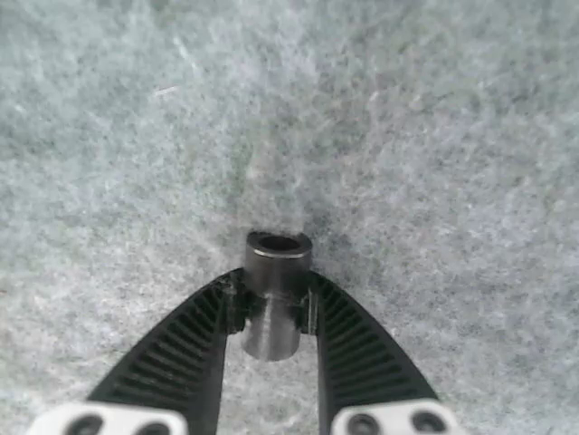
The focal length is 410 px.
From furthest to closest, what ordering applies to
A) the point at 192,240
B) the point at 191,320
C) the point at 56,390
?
the point at 56,390
the point at 192,240
the point at 191,320

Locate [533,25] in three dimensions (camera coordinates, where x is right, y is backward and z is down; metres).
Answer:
(0.056, -0.097, -0.046)

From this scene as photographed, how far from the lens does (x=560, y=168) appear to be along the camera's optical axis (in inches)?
4.31

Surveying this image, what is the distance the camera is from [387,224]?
0.382 ft

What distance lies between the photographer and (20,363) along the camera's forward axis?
0.140 m

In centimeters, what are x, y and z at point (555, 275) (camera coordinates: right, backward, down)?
(7.6, -12.1, 1.7)

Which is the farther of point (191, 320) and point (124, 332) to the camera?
point (124, 332)

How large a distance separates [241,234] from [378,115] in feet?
0.167

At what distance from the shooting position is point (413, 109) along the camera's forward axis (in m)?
0.105

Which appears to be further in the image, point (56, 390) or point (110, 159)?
point (56, 390)

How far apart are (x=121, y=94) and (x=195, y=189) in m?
0.031

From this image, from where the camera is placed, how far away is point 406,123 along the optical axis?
0.349 feet

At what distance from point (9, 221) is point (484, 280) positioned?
0.143m

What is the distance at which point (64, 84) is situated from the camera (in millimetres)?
107

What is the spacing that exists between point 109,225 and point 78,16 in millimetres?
56

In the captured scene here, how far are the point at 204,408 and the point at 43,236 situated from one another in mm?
78

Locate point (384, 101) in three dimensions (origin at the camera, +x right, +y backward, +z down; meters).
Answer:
(0.022, -0.105, -0.030)

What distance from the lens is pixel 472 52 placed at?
0.100m

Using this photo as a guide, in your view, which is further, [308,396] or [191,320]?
[308,396]

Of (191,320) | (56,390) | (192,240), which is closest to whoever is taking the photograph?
(191,320)

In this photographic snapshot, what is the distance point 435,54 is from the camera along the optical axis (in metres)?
0.100

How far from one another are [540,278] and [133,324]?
0.418 ft

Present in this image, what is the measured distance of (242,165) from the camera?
112mm
